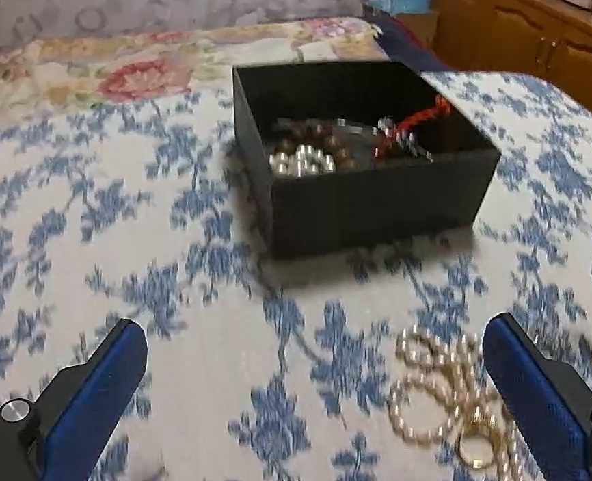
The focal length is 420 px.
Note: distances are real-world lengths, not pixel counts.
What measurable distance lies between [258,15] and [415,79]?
1958 millimetres

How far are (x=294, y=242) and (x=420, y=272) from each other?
0.069 metres

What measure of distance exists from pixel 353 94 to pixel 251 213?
12.2cm

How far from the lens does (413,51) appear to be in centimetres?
119.3

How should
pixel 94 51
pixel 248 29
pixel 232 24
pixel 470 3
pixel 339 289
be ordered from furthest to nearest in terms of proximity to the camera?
pixel 232 24 > pixel 470 3 > pixel 248 29 > pixel 94 51 > pixel 339 289

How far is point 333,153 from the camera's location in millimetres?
263

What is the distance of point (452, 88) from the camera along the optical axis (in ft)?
1.276

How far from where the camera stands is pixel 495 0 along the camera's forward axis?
4.468 ft

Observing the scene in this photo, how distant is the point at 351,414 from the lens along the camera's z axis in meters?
0.164

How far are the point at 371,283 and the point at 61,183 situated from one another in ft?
0.705

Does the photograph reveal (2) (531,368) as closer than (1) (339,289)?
Yes

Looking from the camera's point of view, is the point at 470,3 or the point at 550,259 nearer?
the point at 550,259

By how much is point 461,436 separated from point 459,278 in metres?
0.090

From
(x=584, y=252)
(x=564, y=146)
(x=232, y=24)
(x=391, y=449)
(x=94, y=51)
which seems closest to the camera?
(x=391, y=449)

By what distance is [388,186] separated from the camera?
200 millimetres

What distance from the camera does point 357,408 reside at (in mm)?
166

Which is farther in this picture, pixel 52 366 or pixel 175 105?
pixel 175 105

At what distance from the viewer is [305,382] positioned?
174mm

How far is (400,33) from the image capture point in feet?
4.233

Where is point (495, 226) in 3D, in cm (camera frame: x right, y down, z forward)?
(12.6, -0.7, 24.7)

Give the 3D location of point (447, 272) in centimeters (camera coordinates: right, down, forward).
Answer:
(8.3, 1.9, 22.0)

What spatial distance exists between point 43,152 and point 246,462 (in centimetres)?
27.3

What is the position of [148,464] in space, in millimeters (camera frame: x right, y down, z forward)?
(-58, 90, 142)
